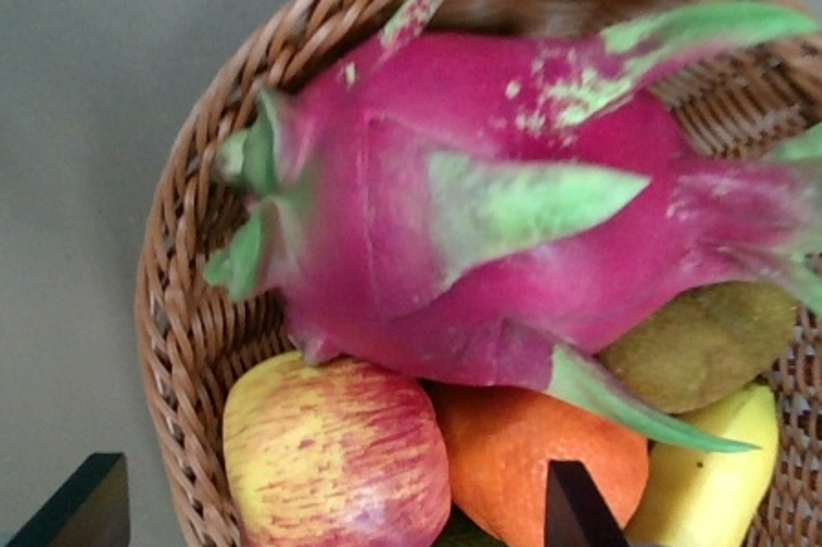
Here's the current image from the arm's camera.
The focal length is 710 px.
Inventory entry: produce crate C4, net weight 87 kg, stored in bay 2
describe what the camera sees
A woven brown basket on a grey surface holds a large dragon fruit, an apple, an orange citrus fruit, a brown fruit and a yellow fruit, with dark gripper tips at the bottom edge.
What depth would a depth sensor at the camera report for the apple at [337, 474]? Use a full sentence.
The apple at [337, 474] lies at roughly 184 millimeters from the camera.
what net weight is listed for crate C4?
Crate C4 is listed at 87 kg net.
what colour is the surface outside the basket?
The surface is grey.
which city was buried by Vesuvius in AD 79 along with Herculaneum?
Pompeii was buried in that eruption.
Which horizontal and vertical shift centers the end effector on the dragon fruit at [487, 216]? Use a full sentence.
The end effector points straight at the dragon fruit at [487, 216] after shifting 32 millimeters to the right and 67 millimeters up.
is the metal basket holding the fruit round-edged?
It's woven wicker-style, not metal, with a curved edge.
